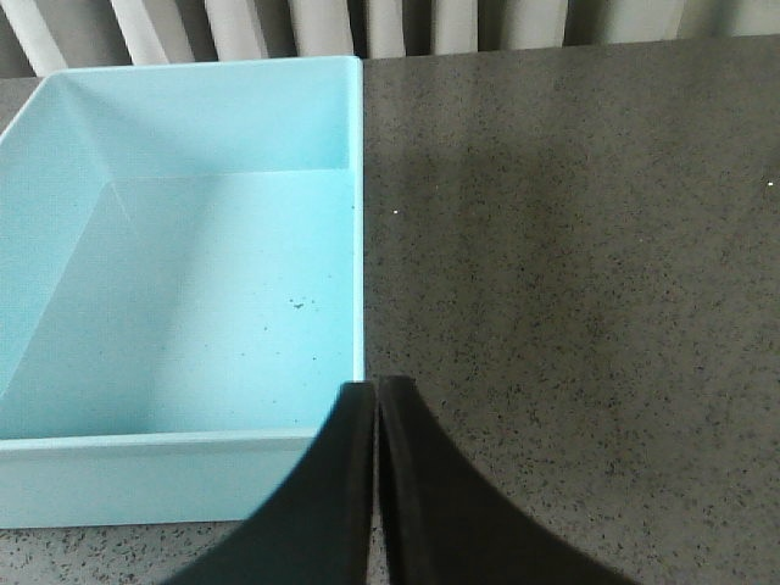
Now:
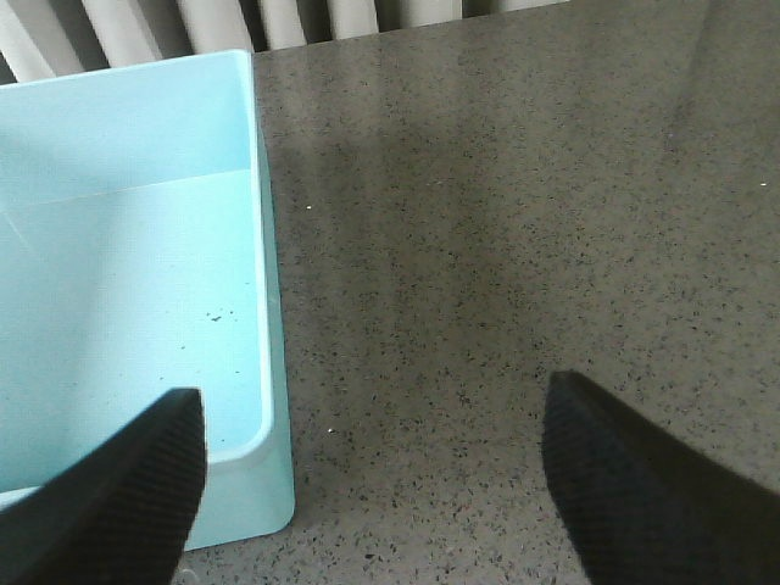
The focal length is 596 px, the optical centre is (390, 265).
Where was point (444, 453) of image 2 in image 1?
[509, 468]
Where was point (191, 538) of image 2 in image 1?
hidden
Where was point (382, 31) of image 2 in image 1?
[481, 50]
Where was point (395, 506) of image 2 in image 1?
hidden
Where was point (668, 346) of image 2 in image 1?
[751, 396]
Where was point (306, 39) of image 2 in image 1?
[405, 51]
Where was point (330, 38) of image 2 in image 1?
[429, 52]
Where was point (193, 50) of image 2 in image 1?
[297, 51]
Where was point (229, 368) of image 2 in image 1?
[307, 354]
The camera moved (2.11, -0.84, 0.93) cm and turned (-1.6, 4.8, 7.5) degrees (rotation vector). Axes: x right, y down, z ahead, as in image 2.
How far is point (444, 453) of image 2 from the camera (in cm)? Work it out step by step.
In image 1: (509, 468)
Lens distortion: small
Without the rotation = (509, 468) rotated by (1.6, -4.8, -7.5) degrees = (481, 433)
Parallax in x = 481 - 444 = 37 px
Pixels from centre = 481 - 390 = 91 px
Depth = (focal length * move right - pixels from centre * move ahead) / parallax = (596 * 2.11 - 91 * 0.93) / 37 = (1257.56 - 84.63) / 37 = 1172.93 / 37 = 31.7 cm
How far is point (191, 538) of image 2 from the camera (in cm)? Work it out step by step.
In image 1: hidden, so can't triangulate
Estimated depth ≈ 28.0 cm
